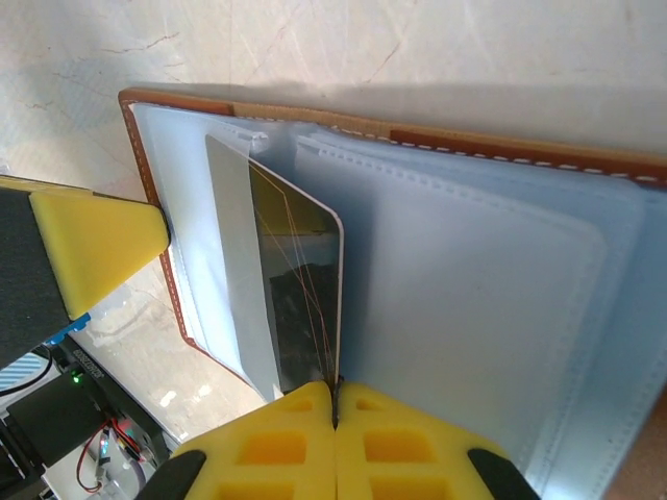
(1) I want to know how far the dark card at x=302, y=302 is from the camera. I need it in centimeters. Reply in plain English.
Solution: It's about 9.2 centimeters away.
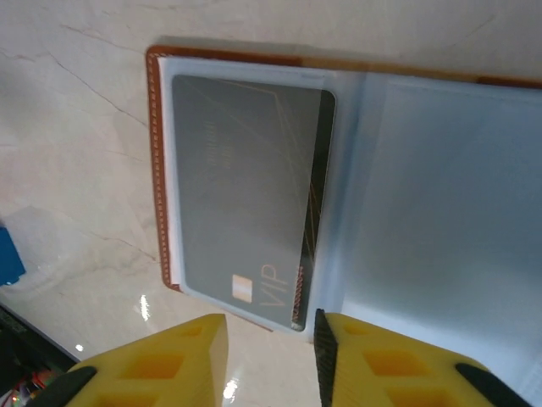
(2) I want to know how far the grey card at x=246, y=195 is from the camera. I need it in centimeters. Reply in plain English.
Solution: It's about 11.0 centimeters away.
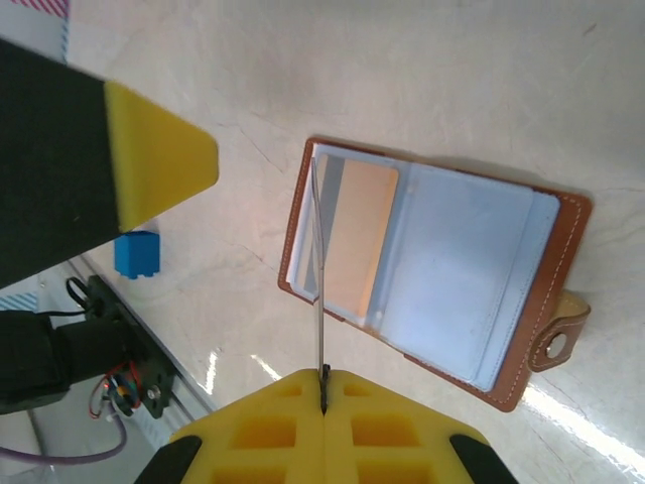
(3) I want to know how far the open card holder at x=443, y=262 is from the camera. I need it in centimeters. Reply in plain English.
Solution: It's about 19.3 centimeters away.
